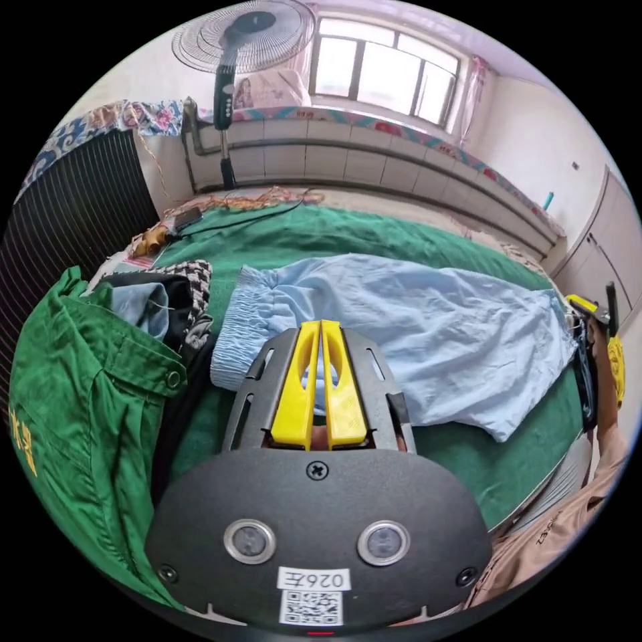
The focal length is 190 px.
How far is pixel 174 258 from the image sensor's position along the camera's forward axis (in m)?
0.513

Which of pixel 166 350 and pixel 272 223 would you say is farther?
pixel 272 223

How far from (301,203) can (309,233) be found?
290mm

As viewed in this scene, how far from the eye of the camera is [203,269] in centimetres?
37.6

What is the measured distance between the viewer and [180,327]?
0.256 metres

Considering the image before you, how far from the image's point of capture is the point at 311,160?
123.6 centimetres

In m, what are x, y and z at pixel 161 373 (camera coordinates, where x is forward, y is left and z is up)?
(0.201, 0.226, -0.064)

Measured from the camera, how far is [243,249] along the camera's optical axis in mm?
572

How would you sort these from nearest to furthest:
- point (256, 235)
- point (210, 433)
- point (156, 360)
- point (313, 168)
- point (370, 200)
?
point (156, 360) < point (210, 433) < point (256, 235) < point (370, 200) < point (313, 168)

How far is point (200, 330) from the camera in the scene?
34.0 centimetres

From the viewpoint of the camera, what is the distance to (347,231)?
2.061 feet

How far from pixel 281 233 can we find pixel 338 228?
20.2cm

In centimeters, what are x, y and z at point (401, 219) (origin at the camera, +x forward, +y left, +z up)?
(74.9, -36.1, 49.8)

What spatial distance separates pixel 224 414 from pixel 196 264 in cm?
33.2

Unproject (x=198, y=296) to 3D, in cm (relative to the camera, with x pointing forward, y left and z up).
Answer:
(34.6, 26.6, 6.5)

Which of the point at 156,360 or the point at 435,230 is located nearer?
the point at 156,360

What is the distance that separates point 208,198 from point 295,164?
2.961ft

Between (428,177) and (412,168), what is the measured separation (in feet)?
0.668

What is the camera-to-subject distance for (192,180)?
1.219 metres

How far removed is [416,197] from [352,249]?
5.351 ft

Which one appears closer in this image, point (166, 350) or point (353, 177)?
point (166, 350)

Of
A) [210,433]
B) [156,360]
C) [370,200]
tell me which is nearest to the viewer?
[156,360]

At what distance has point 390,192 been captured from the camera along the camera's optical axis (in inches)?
57.49
